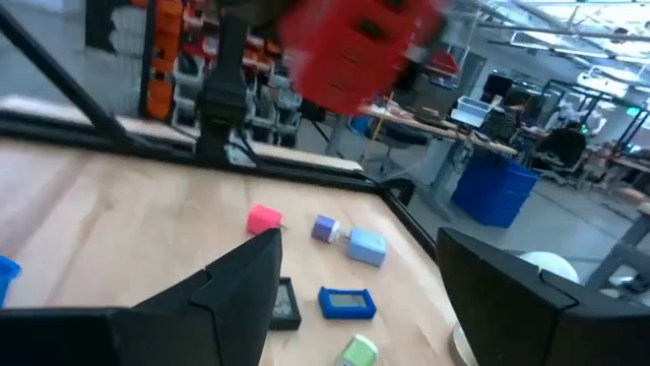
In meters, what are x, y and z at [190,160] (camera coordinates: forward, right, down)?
(0.574, -0.240, -0.041)

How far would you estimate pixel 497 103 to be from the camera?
198.46 inches

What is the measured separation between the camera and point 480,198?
303.8 cm

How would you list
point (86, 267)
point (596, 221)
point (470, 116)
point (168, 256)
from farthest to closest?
point (596, 221) > point (470, 116) > point (168, 256) > point (86, 267)

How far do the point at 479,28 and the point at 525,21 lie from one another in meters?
0.62

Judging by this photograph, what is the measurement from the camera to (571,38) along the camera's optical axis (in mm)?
4720

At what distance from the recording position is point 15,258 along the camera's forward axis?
30.8cm

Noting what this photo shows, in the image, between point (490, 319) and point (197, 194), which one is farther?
point (197, 194)

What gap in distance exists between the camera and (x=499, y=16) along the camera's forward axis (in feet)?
16.03

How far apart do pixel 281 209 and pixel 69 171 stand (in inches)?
12.03

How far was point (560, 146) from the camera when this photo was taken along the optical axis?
5103mm

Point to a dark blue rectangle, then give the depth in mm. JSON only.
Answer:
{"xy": [346, 303], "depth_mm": 376}

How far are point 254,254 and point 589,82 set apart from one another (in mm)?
6291

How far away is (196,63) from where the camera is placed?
2.22m

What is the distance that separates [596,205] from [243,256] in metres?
6.16

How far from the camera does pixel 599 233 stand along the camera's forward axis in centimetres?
388.2

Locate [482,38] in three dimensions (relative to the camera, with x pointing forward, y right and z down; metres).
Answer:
(5.028, 2.405, -2.242)

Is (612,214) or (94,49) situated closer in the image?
(94,49)
